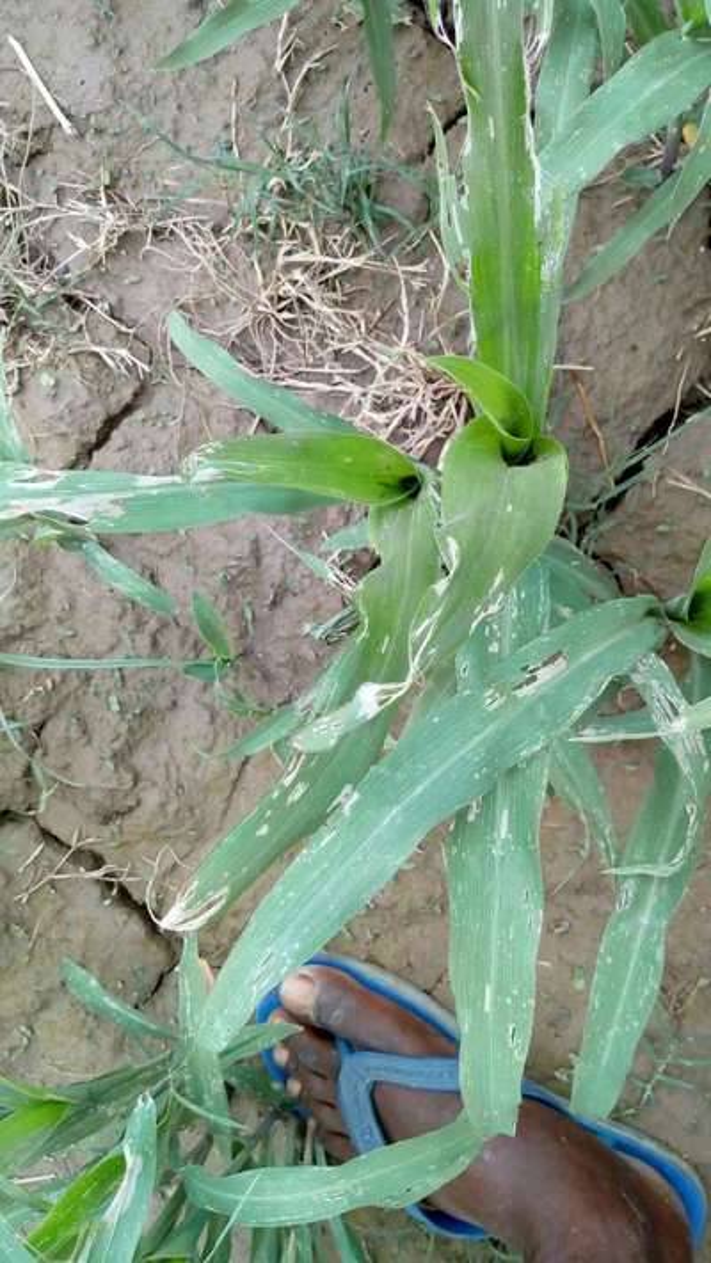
0.039 m of clearance, enough for the flip flop sandal?
No

Camera distance of the flip flop sandal?
0.871 m

